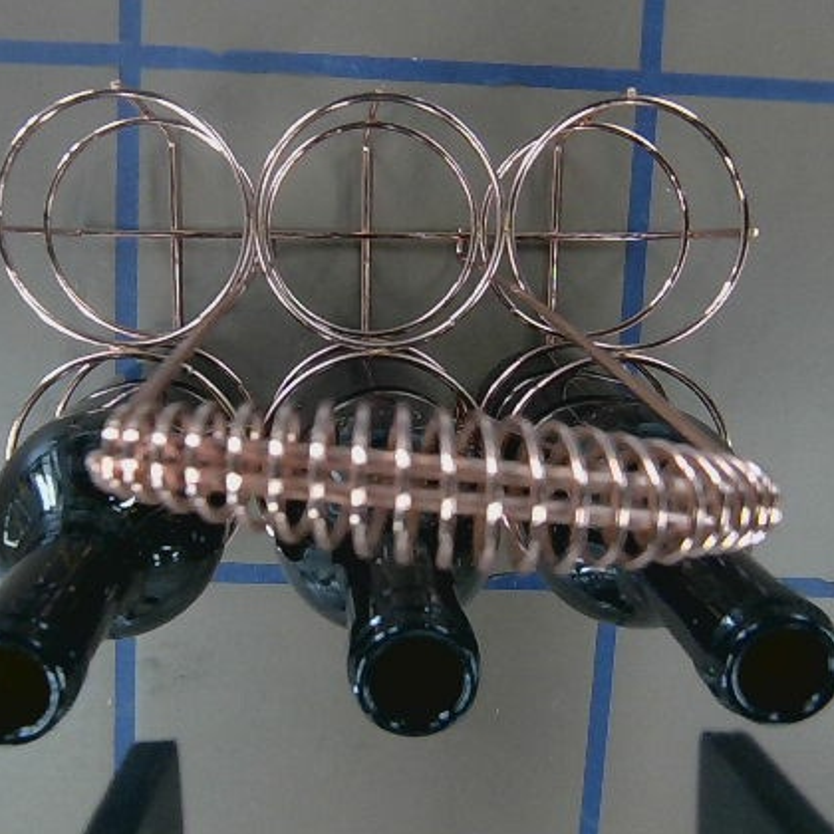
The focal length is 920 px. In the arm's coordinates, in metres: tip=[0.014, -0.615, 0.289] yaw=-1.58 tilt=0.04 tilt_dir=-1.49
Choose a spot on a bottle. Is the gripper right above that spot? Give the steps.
Bottle: pixel (94, 566)
Where the gripper would land: (420, 697)
Gap right in the picture ≈ -0.073 m
Gap up in the picture ≈ 0.021 m
Picture right, in the arm's axes = (cos(yaw), sin(yaw)) = (cos(-1.58), sin(-1.58)) = (-0.009, -1.000)
Picture up, in the arm's axes = (-sin(yaw), cos(yaw)) = (1.000, -0.009)
Move = gap right × picture right + gap up × picture up = -0.073 × (-0.009, -1.000) + 0.021 × (1.000, -0.009) = (0.022, 0.073) m
New position = tip + move = (0.014, -0.615) + (0.022, 0.073) = (0.036, -0.542) m
Distance to move = √(0.022² + 0.073²) = 0.076 m
Lined up (within 0.02 m)? 0.076 ≥ 0.02, so no
